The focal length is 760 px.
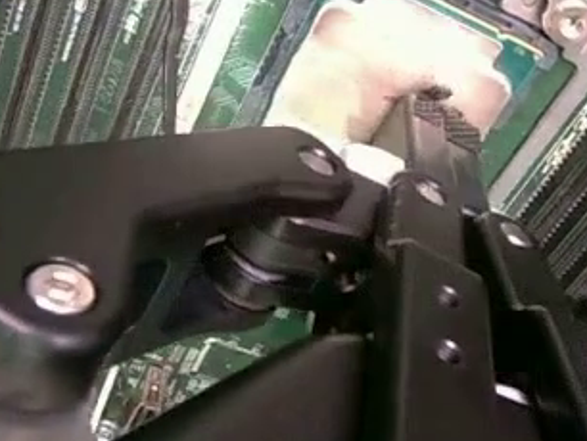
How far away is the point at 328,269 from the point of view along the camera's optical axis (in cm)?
11.4

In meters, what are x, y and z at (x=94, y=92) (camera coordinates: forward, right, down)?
(0.160, -0.041, -0.026)

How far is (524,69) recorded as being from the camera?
0.148m

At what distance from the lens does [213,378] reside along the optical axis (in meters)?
0.216

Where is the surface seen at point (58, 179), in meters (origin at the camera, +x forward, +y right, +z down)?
(0.087, -0.026, -0.005)

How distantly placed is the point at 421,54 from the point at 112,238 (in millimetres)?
85

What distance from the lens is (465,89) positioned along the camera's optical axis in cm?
15.0

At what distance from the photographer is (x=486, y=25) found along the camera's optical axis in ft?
0.470

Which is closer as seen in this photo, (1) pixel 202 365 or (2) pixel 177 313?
(2) pixel 177 313

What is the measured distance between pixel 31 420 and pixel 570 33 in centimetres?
11.5

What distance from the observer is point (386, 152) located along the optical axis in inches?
6.04

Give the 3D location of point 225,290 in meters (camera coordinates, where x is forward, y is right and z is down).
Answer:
(0.113, -0.010, 0.010)

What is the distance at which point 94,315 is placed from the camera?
72mm

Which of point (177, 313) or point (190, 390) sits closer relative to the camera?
point (177, 313)

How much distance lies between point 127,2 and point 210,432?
0.101m

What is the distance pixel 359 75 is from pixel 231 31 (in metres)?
0.027

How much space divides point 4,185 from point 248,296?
41 mm

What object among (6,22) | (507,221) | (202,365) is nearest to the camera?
(507,221)

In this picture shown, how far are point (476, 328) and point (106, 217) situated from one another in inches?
1.76

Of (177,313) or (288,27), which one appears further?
(288,27)

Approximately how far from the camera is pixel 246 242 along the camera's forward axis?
11.0 centimetres

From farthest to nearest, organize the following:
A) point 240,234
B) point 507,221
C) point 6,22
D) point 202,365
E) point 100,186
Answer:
point 202,365
point 6,22
point 507,221
point 240,234
point 100,186

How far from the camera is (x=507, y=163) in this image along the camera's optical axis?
0.165m
